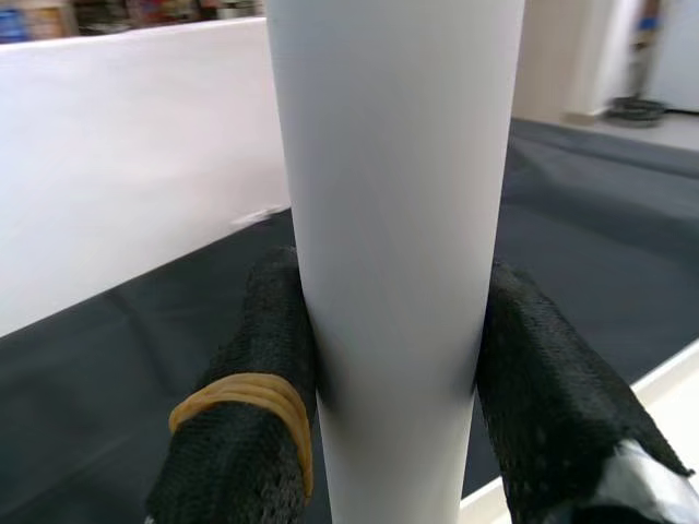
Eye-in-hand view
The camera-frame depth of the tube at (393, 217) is 6.0 centimeters.
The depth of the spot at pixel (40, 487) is 23.6 centimeters.
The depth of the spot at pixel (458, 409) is 8.1 centimeters.
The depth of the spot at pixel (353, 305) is 6.7 centimeters.
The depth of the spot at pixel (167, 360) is 31.4 centimeters.
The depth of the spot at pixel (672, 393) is 27.2 centimeters.
